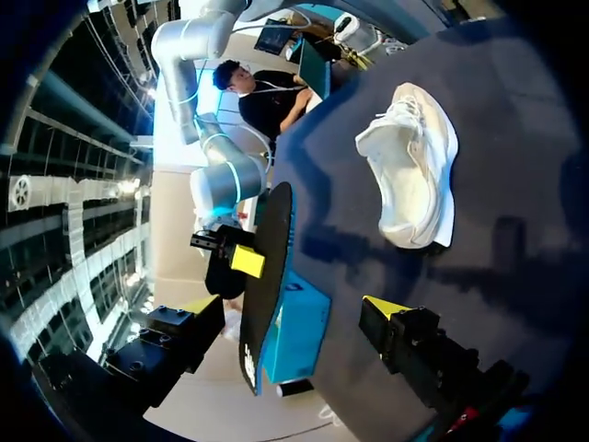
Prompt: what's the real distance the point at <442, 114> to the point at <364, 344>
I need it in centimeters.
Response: Around 46.6 cm.

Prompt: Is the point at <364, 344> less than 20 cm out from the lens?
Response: No.

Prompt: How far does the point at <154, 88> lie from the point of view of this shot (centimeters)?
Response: Around 363.9 cm.

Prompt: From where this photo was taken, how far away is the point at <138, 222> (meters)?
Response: Around 5.369 m.

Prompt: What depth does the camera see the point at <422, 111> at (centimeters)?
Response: Around 20.8 cm.

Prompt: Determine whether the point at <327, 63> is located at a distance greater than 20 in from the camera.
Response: Yes.

